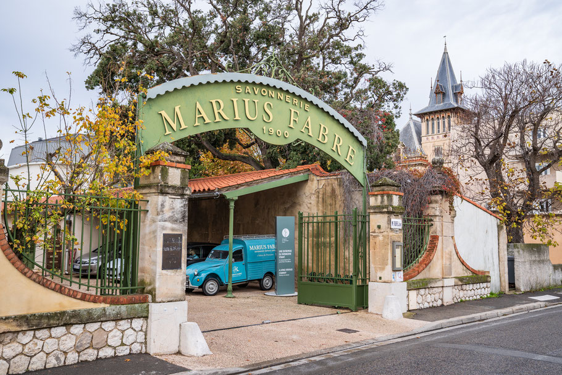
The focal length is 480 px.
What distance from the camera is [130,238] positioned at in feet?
24.0

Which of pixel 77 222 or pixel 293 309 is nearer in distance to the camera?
pixel 293 309

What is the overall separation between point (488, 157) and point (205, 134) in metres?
11.6

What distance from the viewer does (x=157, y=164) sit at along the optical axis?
714cm

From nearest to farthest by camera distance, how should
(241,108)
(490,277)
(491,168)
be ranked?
(241,108)
(490,277)
(491,168)

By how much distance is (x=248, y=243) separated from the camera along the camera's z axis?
1593 cm

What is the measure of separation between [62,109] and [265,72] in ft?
13.4

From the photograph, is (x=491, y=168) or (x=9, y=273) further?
(x=491, y=168)

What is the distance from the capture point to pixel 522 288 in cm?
1628

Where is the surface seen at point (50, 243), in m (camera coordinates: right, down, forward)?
(-3.34, 0.81, 6.92)

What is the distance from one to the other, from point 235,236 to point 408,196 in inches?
233

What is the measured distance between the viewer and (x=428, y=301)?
12289 millimetres

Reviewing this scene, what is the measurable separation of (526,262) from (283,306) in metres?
9.48

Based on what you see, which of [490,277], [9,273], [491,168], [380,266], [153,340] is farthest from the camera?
[491,168]

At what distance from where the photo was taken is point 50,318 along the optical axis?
19.4 ft

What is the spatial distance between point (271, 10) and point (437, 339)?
18017 millimetres

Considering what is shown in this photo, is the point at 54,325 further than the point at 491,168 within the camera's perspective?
No

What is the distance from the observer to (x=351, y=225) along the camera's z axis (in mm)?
15555

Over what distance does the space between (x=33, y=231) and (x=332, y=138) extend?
21.5 ft

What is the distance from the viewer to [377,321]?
1034 cm

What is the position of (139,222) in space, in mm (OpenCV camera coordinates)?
(-2136, 521, 7191)

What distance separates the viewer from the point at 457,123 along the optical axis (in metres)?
21.0

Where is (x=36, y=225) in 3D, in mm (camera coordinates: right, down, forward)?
(-3109, 478, 6059)
